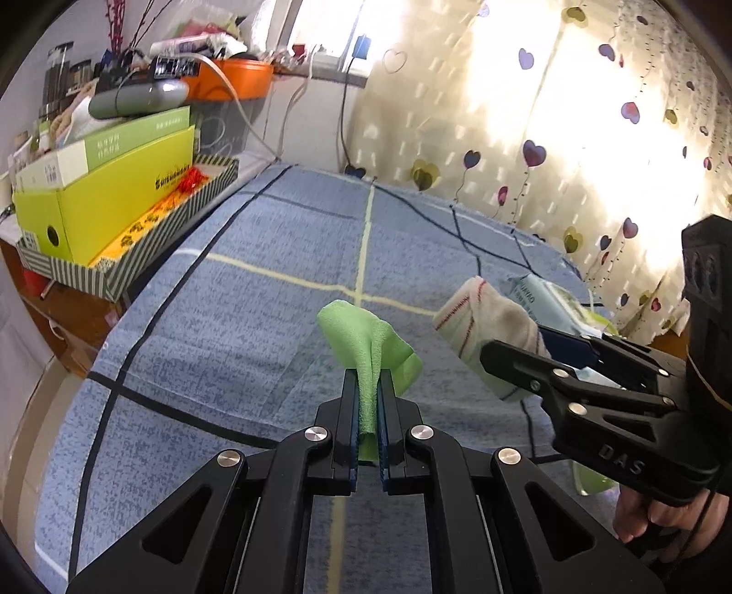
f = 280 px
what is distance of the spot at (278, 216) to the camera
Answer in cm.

33.4

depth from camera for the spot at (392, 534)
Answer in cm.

12.9

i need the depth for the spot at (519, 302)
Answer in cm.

33.1

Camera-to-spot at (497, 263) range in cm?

44.3

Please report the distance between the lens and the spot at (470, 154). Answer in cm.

49.8

